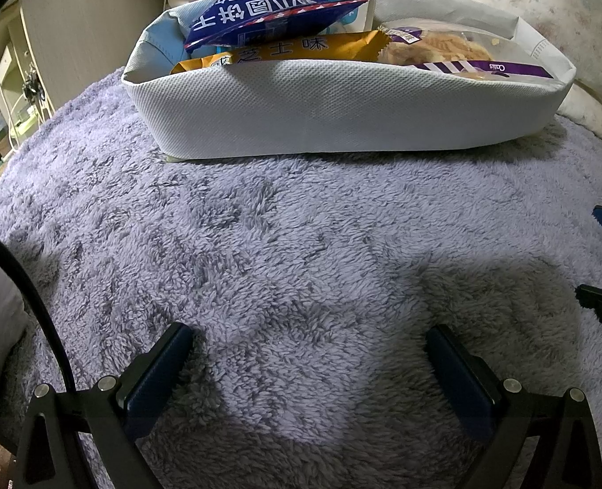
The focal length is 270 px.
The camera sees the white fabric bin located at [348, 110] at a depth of 12.5 centimeters.
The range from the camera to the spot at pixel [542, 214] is 13.1 centimeters.
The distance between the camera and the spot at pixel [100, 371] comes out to 9.6 centimeters.
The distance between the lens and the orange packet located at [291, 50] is 10.4 centimeters.
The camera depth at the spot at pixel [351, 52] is 10.3 centimeters.
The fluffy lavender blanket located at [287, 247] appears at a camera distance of 13.2 centimeters.
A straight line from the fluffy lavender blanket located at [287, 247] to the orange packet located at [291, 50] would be 9.6 centimeters long.
